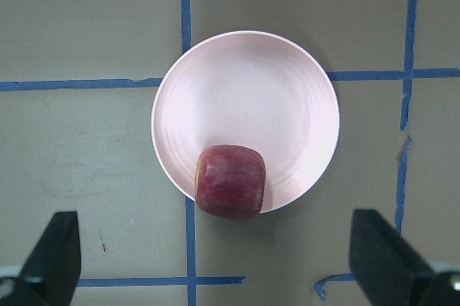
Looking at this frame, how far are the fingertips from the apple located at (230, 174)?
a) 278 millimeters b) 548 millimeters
a) 278 millimeters
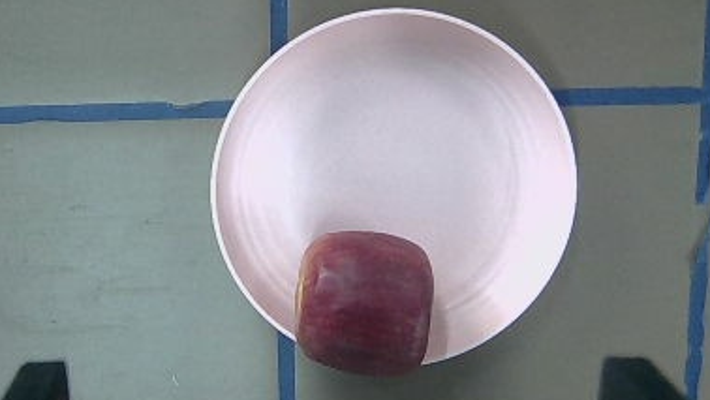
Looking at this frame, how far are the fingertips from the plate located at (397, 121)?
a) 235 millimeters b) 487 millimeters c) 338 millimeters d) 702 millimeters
c) 338 millimeters
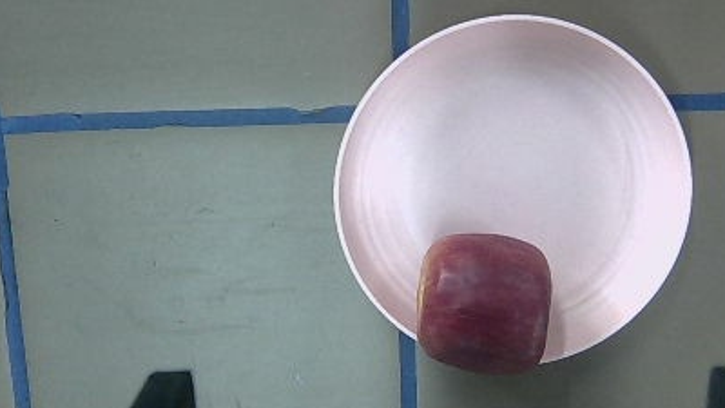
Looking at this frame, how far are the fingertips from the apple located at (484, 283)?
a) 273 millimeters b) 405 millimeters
a) 273 millimeters
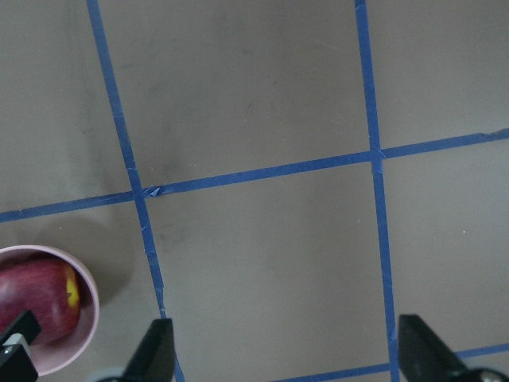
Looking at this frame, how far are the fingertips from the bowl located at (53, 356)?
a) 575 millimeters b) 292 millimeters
b) 292 millimeters
